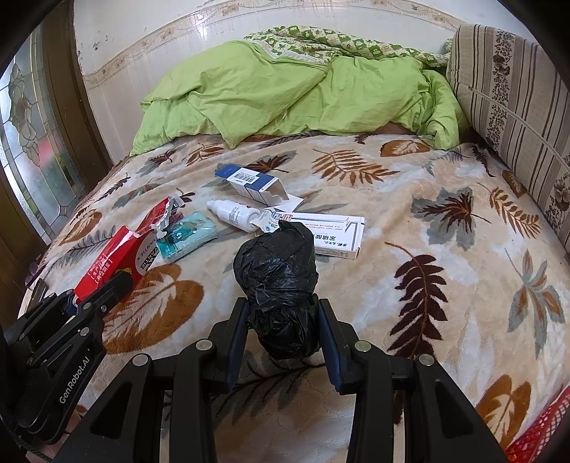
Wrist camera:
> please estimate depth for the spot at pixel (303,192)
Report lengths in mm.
317 mm
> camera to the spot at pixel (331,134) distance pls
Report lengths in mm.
504 mm
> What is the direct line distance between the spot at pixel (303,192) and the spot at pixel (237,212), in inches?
4.4 in
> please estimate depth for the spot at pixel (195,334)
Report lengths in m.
0.174 m
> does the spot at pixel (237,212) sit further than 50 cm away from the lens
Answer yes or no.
no
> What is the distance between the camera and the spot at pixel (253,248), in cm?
12.5 cm
